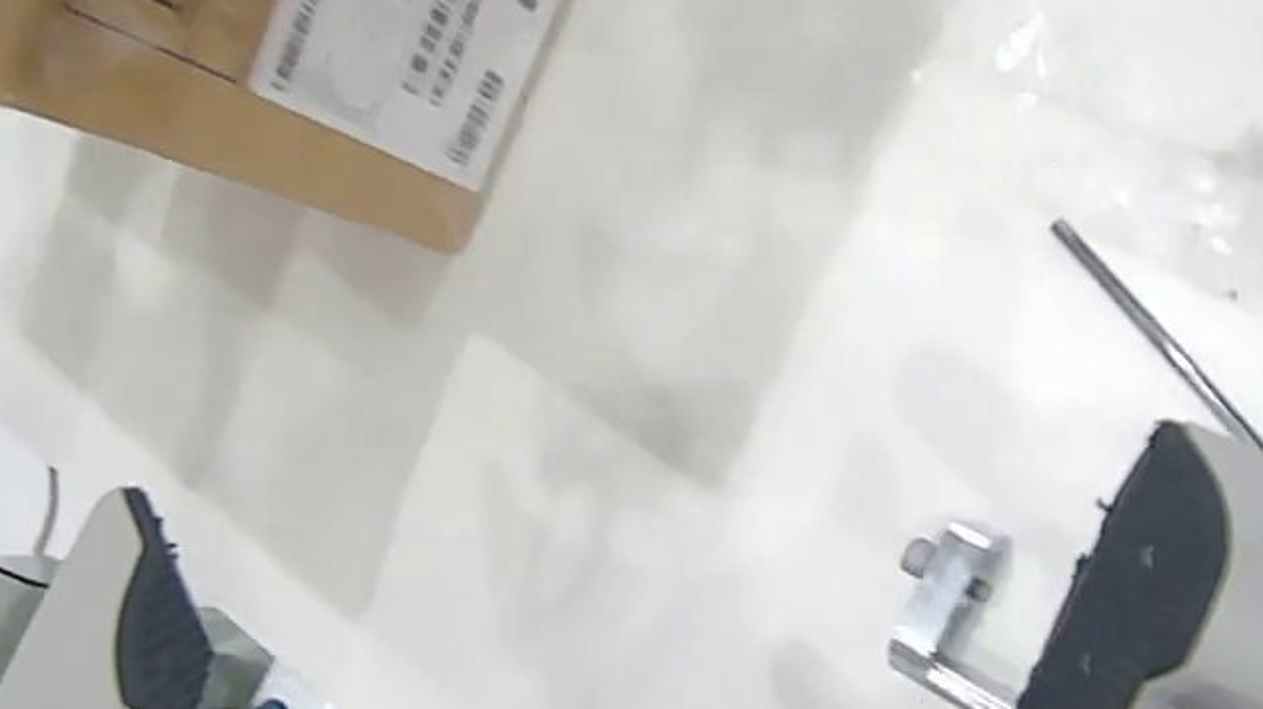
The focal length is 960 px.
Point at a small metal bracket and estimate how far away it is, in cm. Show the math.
Position in the image: (954, 570)
Edges: (947, 524), (954, 704)
Apparent span = sqrt((954 - 947)**2 + (704 - 524)**2) = 180 px
Actual span ~ 4.7 cm
Distance = focal length * actual span / apparent span = 960 * 4.7 / 180 = 25.1 cm
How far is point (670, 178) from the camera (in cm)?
30.7
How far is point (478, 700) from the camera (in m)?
0.334
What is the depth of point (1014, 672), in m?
0.242
